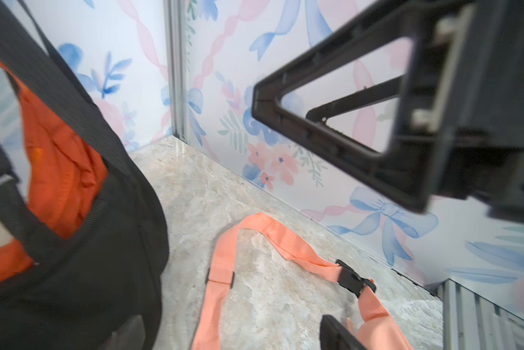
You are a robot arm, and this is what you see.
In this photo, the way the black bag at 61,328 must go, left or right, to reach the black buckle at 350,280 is right.
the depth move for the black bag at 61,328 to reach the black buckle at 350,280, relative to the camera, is farther
